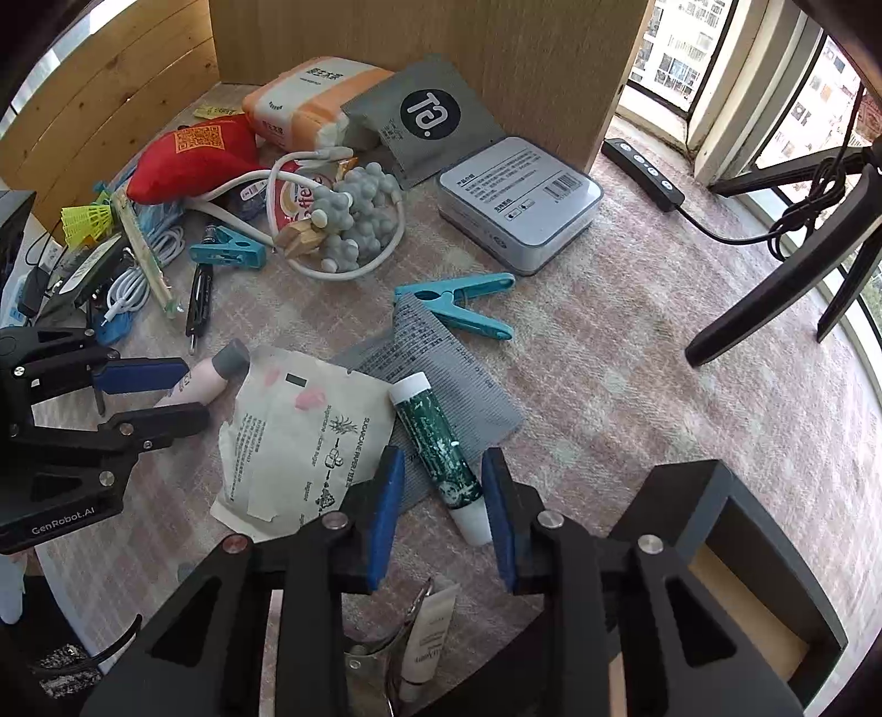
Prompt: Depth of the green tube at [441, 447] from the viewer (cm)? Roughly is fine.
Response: It's roughly 11 cm from the lens.

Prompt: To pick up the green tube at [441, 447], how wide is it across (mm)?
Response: Maybe 14 mm.

